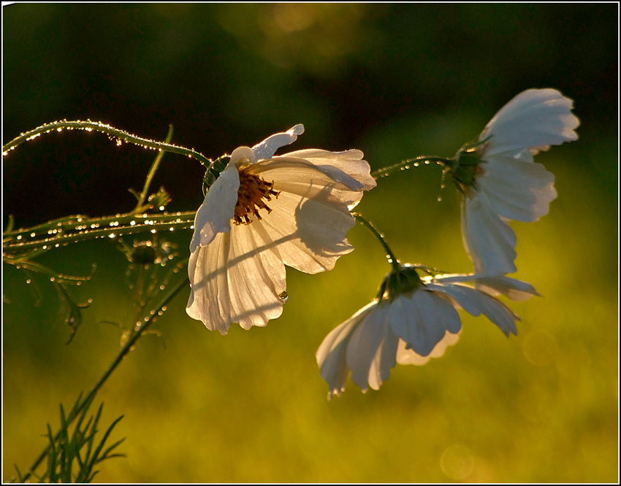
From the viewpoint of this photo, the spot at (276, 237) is 278 mm away.
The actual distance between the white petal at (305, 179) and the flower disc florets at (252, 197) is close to 18 mm.
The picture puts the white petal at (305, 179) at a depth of 267 mm.
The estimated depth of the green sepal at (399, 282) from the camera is 289 mm.
